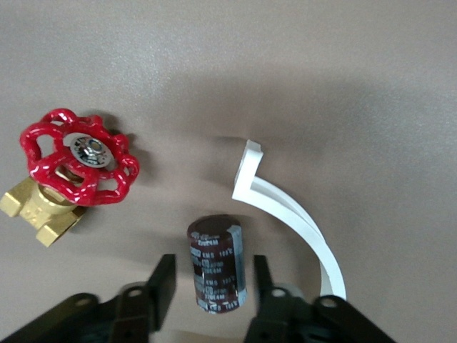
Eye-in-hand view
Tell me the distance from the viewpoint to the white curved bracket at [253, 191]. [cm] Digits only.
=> 13.4
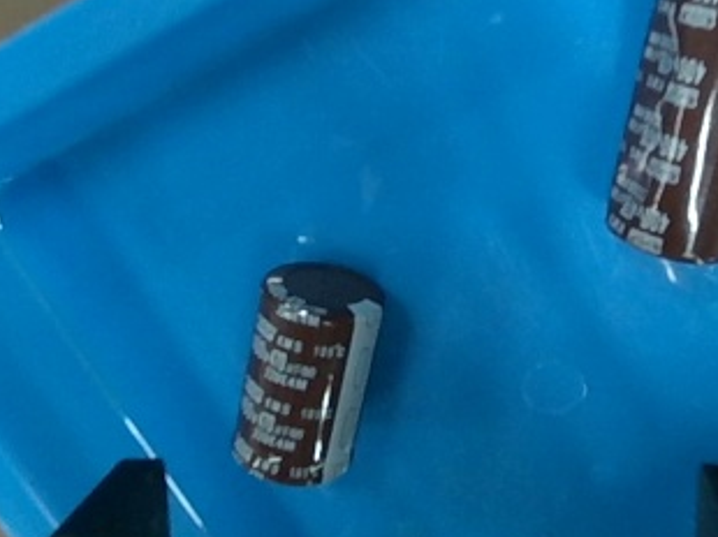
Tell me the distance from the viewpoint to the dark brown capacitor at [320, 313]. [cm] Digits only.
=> 19.8
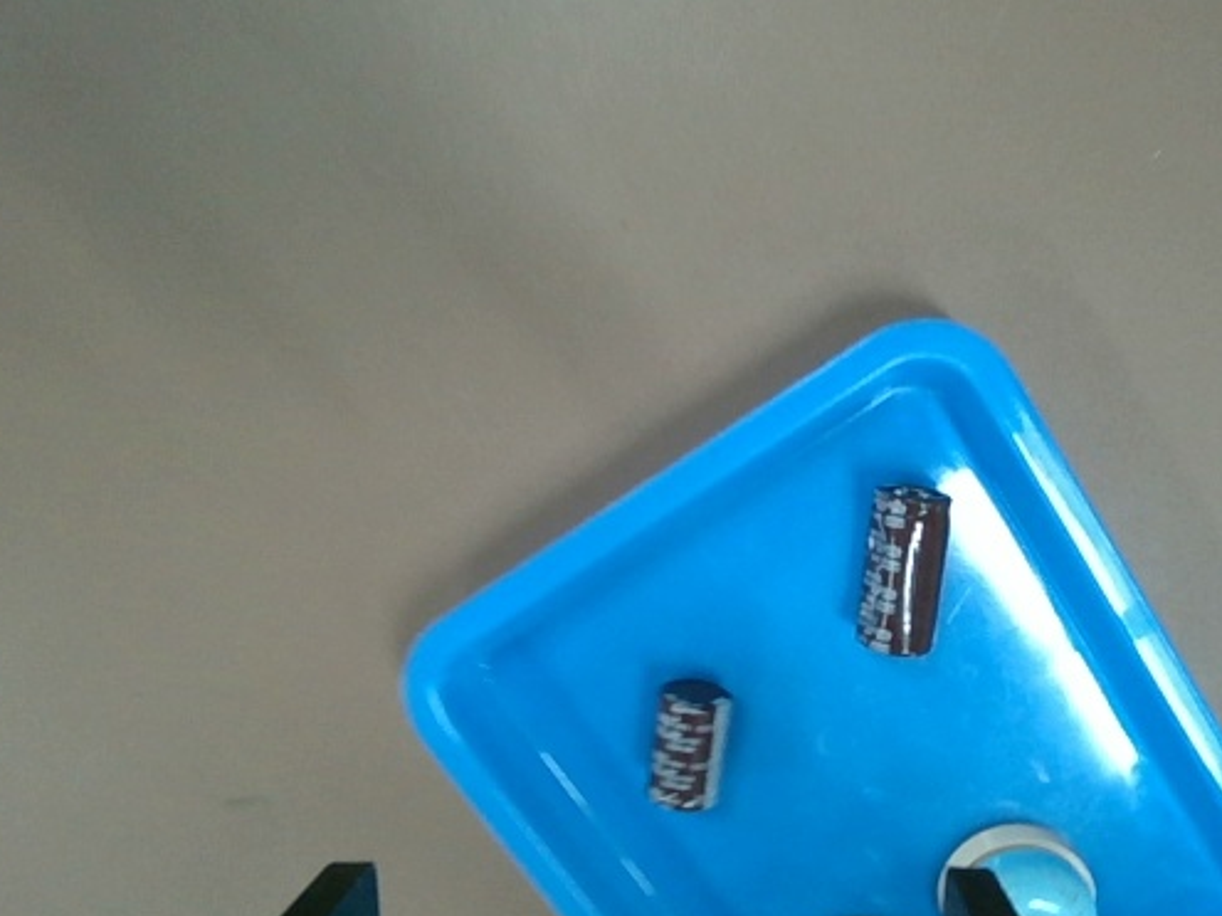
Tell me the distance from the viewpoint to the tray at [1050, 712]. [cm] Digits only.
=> 39.6
